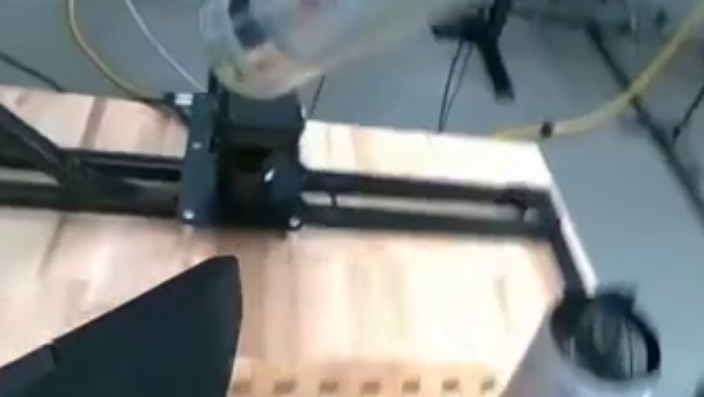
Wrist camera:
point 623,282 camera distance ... 204cm
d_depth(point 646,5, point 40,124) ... 260cm
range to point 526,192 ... 85cm
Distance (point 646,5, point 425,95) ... 166cm
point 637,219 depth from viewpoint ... 228cm
